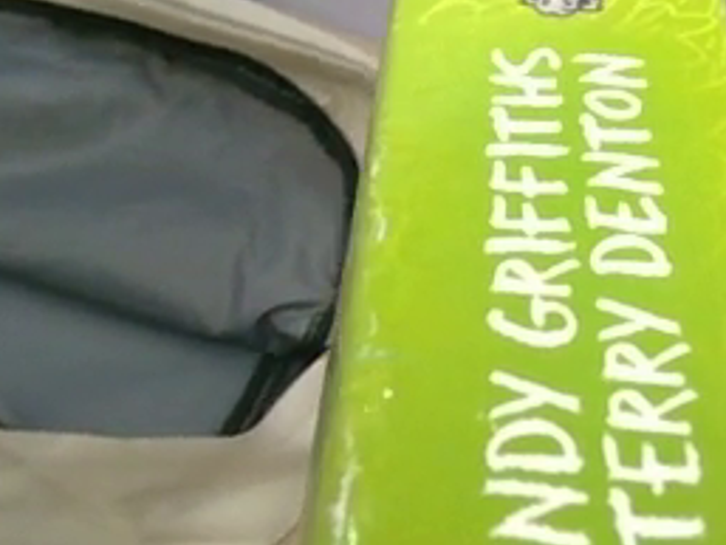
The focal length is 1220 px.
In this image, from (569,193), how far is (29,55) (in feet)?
2.01

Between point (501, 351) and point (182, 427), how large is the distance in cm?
51.7

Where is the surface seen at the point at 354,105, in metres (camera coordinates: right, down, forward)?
(-0.002, -0.091, 0.686)

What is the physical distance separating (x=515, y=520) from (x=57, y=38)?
64.5 cm

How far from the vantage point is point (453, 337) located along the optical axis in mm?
78

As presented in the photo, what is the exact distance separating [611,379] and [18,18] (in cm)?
64.5

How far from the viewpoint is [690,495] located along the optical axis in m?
0.07

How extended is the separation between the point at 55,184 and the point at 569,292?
0.58 metres

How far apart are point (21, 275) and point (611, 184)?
0.56 metres

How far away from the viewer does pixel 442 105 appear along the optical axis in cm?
9.7

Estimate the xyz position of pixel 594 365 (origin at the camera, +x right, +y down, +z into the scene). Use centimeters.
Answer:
(1.5, 0.6, 7.6)

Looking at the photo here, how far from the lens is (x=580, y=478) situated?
0.07 m

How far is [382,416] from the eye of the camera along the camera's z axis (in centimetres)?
7.4

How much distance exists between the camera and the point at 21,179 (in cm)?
63.5

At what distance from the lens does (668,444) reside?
0.231ft

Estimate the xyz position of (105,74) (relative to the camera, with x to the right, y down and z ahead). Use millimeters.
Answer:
(-125, -101, 671)

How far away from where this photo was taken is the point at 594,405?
7.3 cm

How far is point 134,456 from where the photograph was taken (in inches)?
19.02
